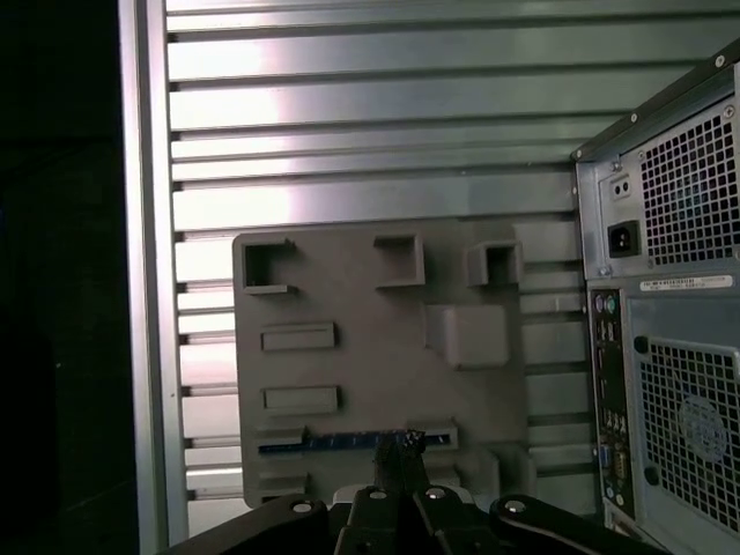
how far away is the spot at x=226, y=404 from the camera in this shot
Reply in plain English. The camera is 348mm from the spot at x=226, y=404.
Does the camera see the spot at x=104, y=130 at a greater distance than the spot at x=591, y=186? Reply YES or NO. YES
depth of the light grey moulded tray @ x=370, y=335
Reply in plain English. 347mm from the camera.
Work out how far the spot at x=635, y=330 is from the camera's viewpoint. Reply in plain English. Maybe 290mm.
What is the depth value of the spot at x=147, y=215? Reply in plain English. It's about 353mm away.
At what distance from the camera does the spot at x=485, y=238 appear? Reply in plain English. I'd say 354mm.
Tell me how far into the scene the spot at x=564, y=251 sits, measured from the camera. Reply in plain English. Estimated at 359mm.
